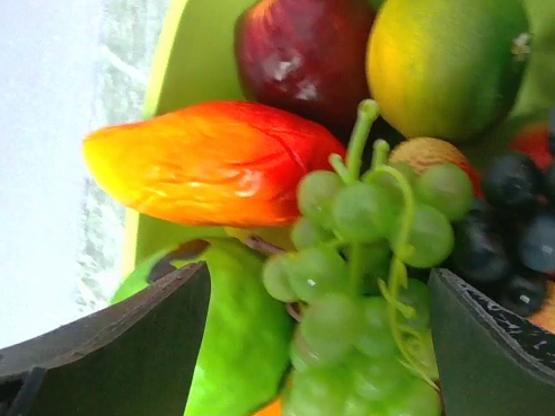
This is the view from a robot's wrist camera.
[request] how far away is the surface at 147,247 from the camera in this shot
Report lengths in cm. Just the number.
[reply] 24.9
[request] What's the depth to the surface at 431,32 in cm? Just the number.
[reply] 17.7
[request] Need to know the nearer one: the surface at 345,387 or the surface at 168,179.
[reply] surface at 345,387
